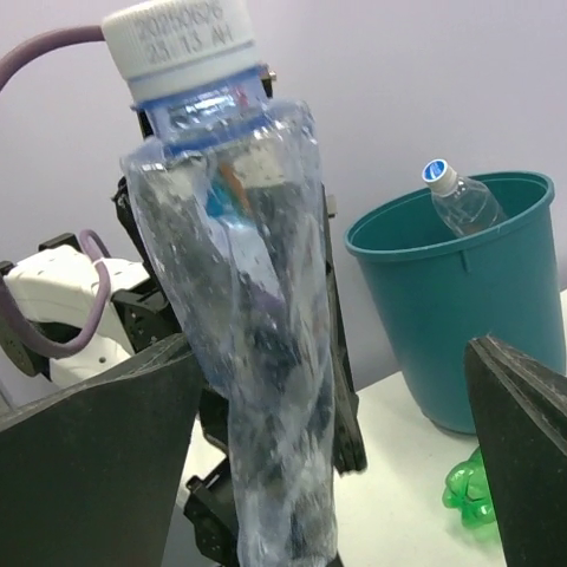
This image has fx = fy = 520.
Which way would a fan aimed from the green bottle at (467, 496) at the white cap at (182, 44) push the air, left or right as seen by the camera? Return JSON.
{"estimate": "left"}

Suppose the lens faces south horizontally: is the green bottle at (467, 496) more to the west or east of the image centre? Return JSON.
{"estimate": "west"}

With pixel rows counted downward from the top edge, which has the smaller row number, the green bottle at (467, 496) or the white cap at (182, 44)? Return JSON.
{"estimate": "the white cap"}

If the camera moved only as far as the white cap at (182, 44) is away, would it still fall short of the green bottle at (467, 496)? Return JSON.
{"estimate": "yes"}

